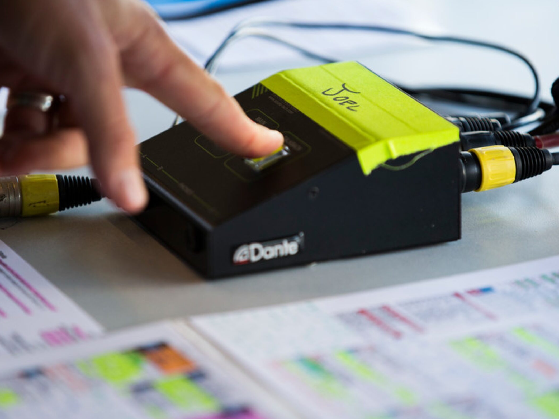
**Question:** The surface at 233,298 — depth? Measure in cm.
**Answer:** roughly 52.6 cm

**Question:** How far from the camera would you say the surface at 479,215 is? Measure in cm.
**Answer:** roughly 60.3 cm

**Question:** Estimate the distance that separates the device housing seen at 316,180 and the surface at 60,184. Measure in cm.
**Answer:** roughly 13.2 cm

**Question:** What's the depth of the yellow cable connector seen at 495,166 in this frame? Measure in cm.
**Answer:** roughly 57.7 cm

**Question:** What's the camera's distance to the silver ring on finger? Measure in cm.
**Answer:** roughly 54.6 cm

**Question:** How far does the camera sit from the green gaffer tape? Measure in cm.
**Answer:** roughly 56.0 cm

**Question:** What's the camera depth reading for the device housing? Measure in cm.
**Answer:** roughly 52.7 cm

